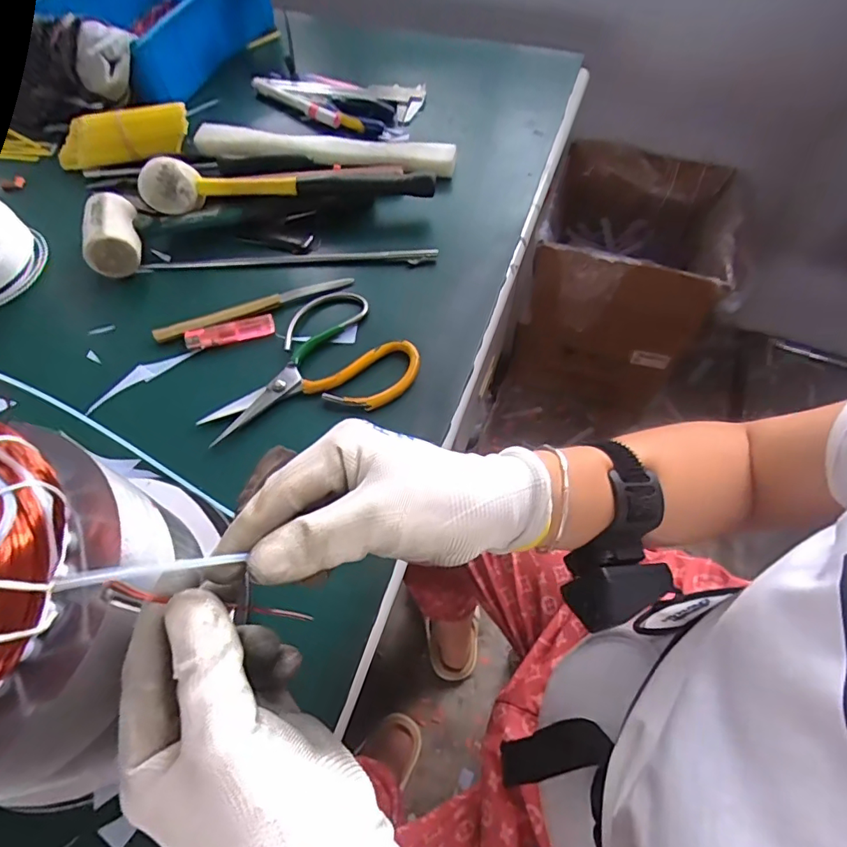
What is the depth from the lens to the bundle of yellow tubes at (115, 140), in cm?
56.4
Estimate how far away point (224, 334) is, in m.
0.449
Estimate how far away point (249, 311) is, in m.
0.463
